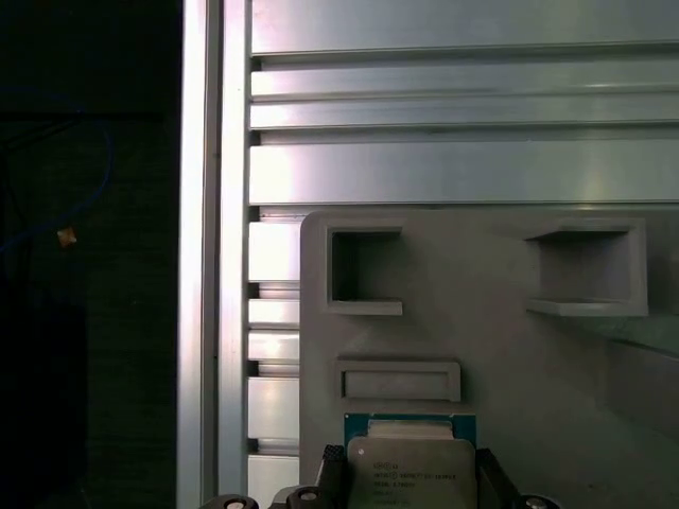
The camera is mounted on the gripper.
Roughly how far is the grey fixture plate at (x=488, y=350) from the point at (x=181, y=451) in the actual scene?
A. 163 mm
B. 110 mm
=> A
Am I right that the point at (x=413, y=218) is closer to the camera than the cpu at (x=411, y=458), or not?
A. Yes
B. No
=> B
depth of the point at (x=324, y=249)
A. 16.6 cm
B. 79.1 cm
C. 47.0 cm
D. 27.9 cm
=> A
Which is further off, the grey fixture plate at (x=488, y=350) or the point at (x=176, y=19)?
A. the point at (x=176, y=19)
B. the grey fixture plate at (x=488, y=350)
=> A
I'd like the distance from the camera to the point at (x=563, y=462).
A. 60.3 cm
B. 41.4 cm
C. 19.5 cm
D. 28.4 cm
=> C
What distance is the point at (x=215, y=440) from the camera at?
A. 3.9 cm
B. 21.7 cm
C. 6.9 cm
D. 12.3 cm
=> B
